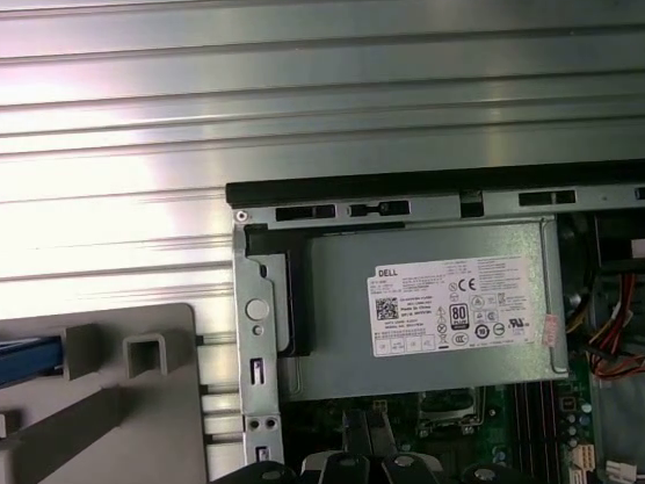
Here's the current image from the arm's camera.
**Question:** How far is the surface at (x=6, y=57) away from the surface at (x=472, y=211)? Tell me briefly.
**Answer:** Somewhere around 0.400 metres.

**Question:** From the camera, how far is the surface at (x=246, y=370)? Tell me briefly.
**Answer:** Roughly 0.198 metres from the viewpoint.

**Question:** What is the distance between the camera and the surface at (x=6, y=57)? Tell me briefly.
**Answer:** Roughly 0.386 metres.

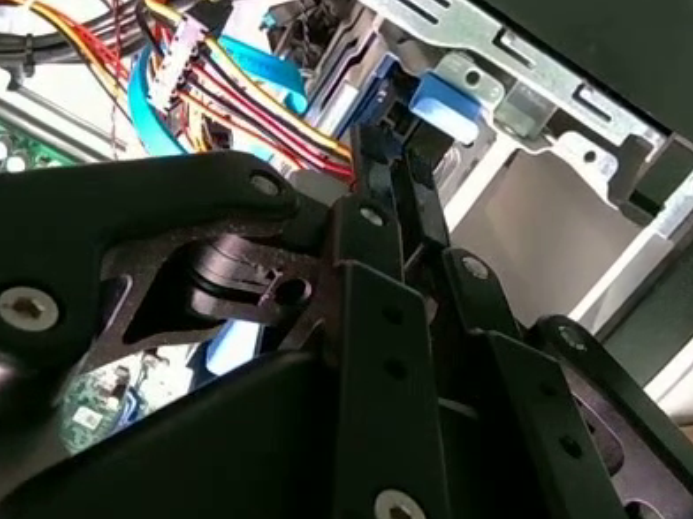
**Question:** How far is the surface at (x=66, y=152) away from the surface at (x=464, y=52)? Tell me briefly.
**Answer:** Somewhere around 0.228 metres.

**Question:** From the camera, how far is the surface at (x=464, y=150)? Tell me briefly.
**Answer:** Roughly 0.184 metres from the viewpoint.

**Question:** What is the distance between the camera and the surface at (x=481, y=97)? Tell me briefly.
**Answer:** Roughly 0.166 metres.

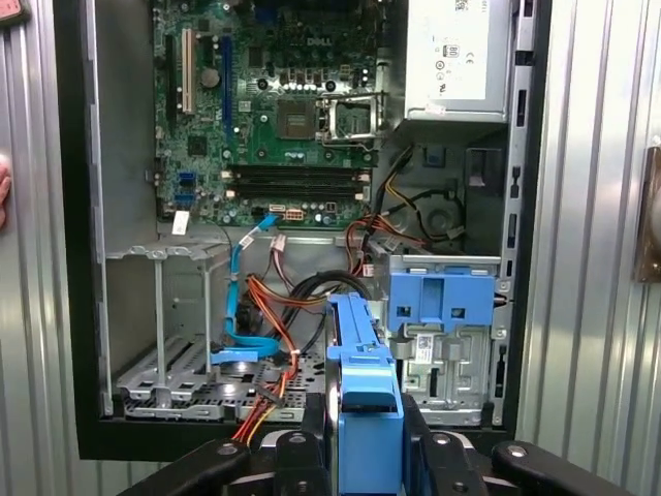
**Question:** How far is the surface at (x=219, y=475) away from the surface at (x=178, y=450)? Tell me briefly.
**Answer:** Somewhere around 0.276 metres.

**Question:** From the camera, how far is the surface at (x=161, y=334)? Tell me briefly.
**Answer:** Roughly 0.343 metres from the viewpoint.

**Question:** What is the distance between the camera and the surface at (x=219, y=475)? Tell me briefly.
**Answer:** Roughly 0.098 metres.

